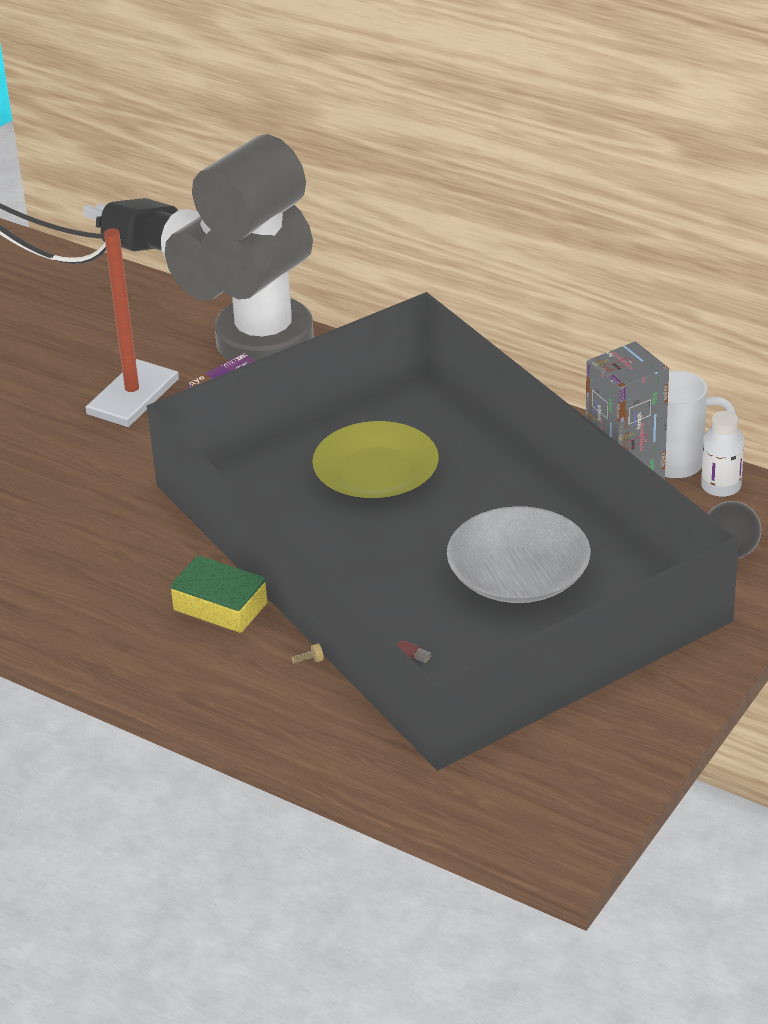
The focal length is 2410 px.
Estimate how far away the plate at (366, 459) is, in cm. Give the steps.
Physical span ≈ 15.0 cm
Edge pixels: (313, 459), (437, 459)
Span in pixels = 437 - 313 = 124 px
Depth = focal length × physical span / span in pixels = 2410 × 15.0 / 124 = 291.5 cm
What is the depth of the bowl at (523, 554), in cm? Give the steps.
Physical span ≈ 16.1 cm
Edge pixels: (447, 554), (589, 554)
Span in pixels = 589 - 447 = 142 px
Depth = focal length × physical span / span in pixels = 2410 × 16.1 / 142 = 273.2 cm
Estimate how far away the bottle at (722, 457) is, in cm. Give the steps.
Physical span ≈ 10.4 cm
Edge pixels: (720, 495), (725, 411)
Span in pixels = √((725 - 720)² + (495 - 411)²) = 84 px
Depth = focal length × physical span / span in pixels = 2410 × 10.4 / 84 = 298.4 cm
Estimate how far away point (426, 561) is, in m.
2.782
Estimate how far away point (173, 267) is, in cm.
310.4
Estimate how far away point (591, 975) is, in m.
3.436
